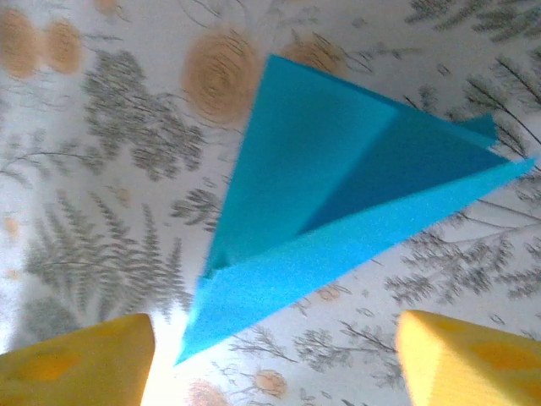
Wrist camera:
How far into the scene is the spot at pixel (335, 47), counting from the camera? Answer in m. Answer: That's 0.130 metres.
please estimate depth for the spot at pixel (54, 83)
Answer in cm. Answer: It's about 19.6 centimetres away.
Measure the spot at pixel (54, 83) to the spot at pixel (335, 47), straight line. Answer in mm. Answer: Estimated: 169 millimetres.
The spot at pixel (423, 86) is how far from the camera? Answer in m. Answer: 0.122 metres or so.
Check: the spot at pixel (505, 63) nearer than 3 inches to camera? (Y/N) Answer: N
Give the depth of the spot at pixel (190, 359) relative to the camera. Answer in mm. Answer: 205 millimetres, roughly.
